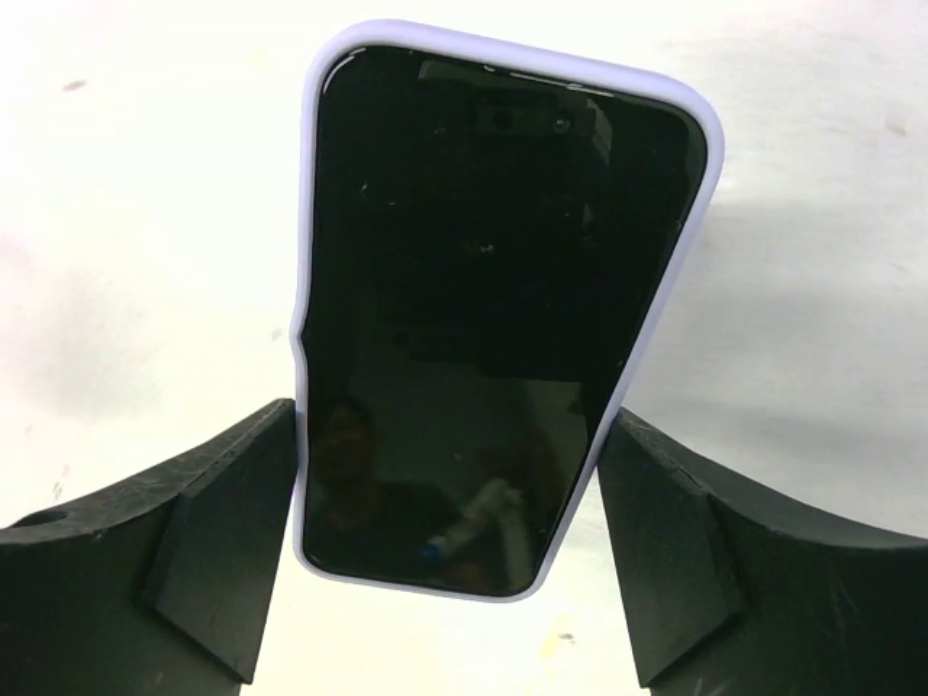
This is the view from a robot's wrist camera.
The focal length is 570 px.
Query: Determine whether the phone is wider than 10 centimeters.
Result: no
